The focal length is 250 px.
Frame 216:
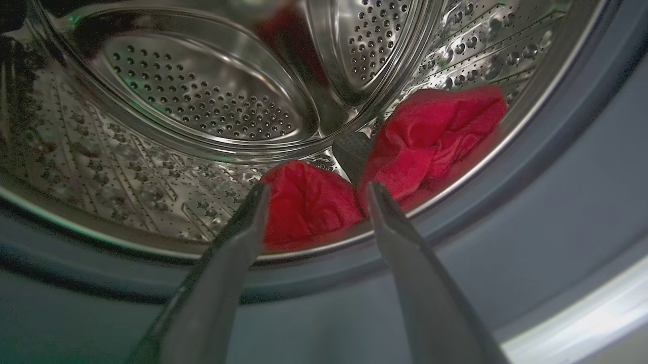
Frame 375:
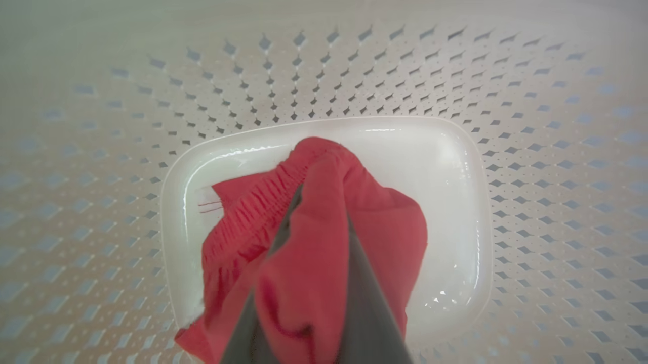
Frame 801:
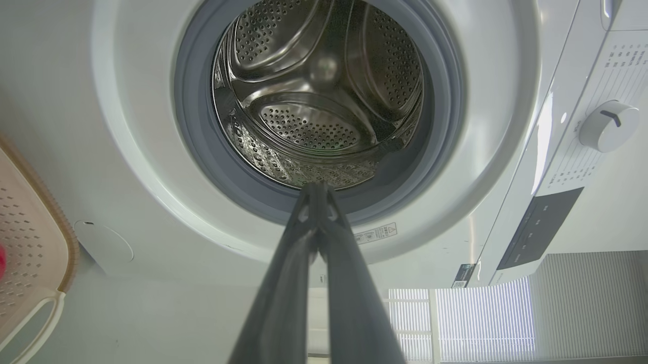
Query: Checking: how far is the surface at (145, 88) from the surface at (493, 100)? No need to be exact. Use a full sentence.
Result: The 3D distance between the surface at (145, 88) and the surface at (493, 100) comes to 408 mm.
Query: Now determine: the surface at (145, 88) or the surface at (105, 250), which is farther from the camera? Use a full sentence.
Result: Looking at the surface at (145, 88) and the surface at (105, 250), the one further back is the surface at (105, 250).
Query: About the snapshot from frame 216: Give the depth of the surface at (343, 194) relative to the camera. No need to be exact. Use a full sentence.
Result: The surface at (343, 194) lies at roughly 245 mm from the camera.
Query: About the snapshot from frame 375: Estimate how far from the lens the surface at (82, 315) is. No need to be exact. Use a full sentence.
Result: Along the camera's viewing axis, the surface at (82, 315) is 104 mm out.
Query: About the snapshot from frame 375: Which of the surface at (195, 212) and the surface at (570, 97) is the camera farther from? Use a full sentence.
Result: Given the surface at (195, 212) and the surface at (570, 97), the farther one from the lens is the surface at (195, 212).
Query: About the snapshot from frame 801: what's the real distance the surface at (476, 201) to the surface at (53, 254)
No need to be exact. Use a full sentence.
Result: A straight line from the surface at (476, 201) to the surface at (53, 254) would be 576 mm long.
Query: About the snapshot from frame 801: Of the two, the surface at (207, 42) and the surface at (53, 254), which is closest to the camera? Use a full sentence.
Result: Looking at the surface at (207, 42) and the surface at (53, 254), the camera sits closer to the surface at (207, 42).
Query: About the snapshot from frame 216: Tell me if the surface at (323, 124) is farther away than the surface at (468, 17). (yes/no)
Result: Yes
